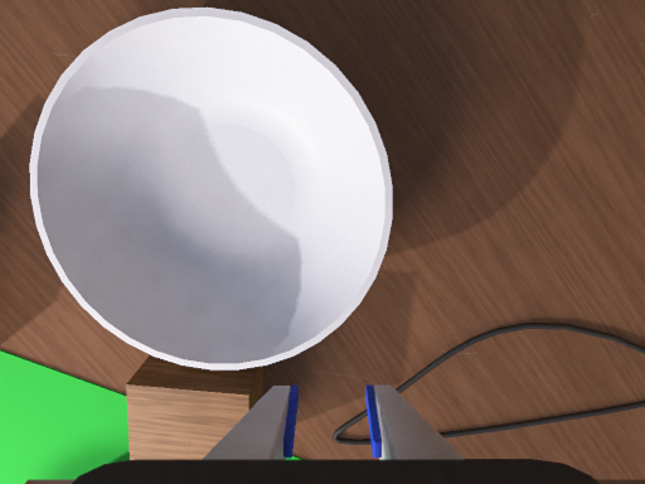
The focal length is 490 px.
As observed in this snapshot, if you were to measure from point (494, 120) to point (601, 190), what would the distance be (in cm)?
6.1

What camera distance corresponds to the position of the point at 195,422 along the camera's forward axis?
22.4 cm

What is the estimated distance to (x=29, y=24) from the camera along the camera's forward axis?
22.0 centimetres

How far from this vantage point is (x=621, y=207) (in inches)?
8.99

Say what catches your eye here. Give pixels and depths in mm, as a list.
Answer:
- bowl [211, 188]: 232 mm
- block [185, 407]: 222 mm

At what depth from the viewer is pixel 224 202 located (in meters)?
0.234

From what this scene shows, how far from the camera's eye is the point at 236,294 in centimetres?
23.8

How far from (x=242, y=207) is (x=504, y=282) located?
0.133 metres

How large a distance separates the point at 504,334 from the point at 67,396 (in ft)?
0.779

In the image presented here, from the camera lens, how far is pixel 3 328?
0.862 ft

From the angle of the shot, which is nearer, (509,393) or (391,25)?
(391,25)

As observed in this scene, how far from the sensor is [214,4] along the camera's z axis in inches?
8.42

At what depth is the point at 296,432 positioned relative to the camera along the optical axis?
0.889 feet

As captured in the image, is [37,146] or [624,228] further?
[624,228]

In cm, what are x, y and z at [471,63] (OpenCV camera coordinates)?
(6.5, -7.8, 21.5)

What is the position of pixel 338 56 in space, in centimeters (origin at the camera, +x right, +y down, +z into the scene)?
(0.7, -8.2, 21.7)

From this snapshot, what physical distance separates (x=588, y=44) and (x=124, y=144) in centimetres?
20.8

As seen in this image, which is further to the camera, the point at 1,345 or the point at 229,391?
the point at 1,345
